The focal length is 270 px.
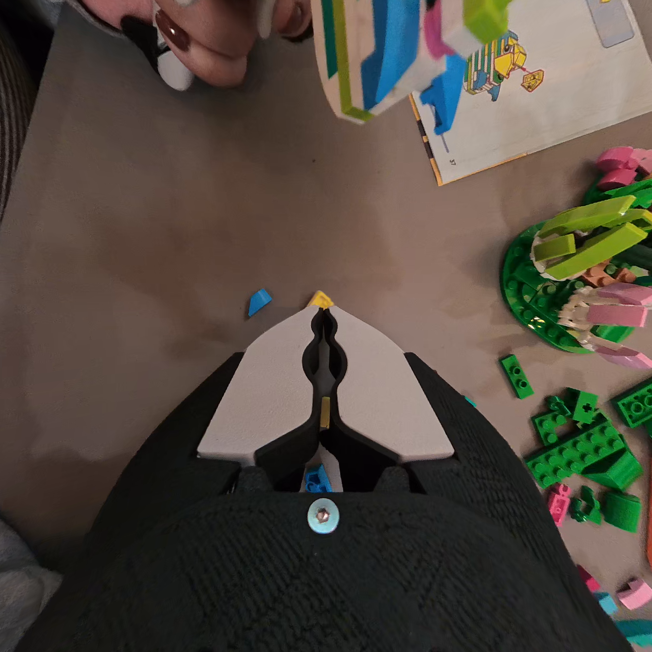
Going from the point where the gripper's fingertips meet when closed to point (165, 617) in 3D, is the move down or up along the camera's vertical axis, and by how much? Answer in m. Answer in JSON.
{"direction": "down", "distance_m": 0.050}

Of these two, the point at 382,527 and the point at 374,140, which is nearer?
the point at 382,527

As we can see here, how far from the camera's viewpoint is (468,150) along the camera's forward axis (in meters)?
0.150

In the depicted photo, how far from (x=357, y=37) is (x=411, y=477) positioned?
0.089 metres

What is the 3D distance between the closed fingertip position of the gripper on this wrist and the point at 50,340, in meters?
0.153

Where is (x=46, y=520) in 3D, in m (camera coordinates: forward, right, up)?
(0.153, -0.157, -0.109)

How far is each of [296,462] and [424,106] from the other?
0.185 meters

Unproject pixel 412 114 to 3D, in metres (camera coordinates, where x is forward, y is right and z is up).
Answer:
(0.150, 0.047, 0.116)

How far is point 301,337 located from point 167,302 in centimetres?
9.4

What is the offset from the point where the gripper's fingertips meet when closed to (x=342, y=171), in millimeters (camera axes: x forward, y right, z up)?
(6, 10, 77)

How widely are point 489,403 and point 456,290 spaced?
0.065 metres

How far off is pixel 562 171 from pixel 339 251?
13.0 cm

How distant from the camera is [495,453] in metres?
0.064

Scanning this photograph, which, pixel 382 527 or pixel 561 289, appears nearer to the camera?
pixel 382 527

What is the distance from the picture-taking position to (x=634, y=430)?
0.501 feet

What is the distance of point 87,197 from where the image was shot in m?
0.151

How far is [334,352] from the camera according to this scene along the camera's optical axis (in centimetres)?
10.1

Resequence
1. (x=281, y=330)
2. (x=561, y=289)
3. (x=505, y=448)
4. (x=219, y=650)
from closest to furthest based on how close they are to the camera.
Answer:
(x=219, y=650)
(x=505, y=448)
(x=281, y=330)
(x=561, y=289)

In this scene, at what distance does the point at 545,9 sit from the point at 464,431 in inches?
9.02

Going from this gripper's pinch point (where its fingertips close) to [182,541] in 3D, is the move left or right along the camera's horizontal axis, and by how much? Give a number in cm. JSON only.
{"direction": "left", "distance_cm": 2.4}

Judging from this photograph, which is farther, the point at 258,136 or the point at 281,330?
the point at 258,136

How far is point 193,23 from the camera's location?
104 millimetres

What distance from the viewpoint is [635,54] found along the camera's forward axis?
5.85 inches

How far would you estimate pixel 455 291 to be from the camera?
0.152 meters

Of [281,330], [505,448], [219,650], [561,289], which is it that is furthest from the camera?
[561,289]

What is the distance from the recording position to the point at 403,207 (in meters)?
0.151

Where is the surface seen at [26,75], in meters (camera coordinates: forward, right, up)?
(0.167, -0.182, 0.153)
